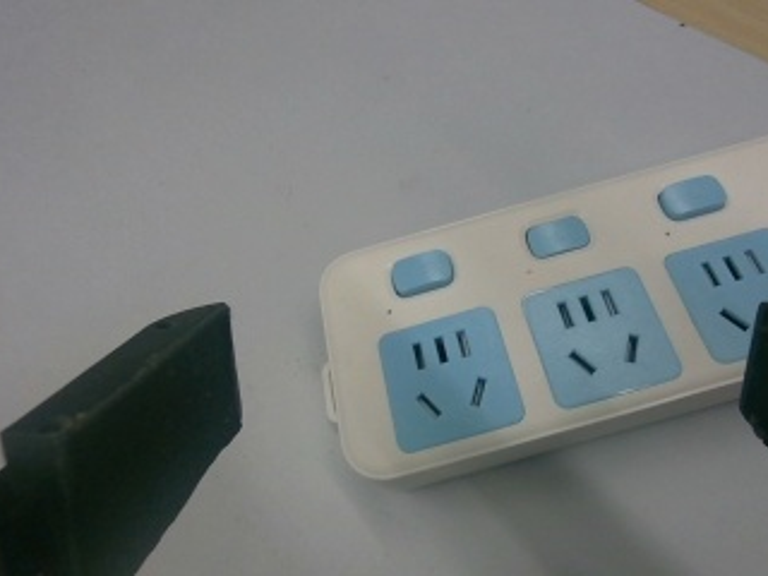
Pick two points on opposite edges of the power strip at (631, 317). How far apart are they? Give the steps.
True span: about 7.2 cm
Opposite edges: (594, 186), (660, 419)
Span in the image = sqrt((660 - 594)^2 + (419 - 186)^2) = 242 px
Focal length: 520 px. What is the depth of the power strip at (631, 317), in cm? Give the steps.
Distance from the camera = focal length * true span / span in the image = 520 * 7.2 / 242 = 15.5 cm
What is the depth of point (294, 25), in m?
0.272
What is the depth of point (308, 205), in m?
0.213
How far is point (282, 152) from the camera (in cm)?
22.9
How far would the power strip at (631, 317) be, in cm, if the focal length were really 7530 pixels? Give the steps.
Distance from the camera = focal length * true span / span in the image = 7530 * 7.2 / 242 = 224.0 cm
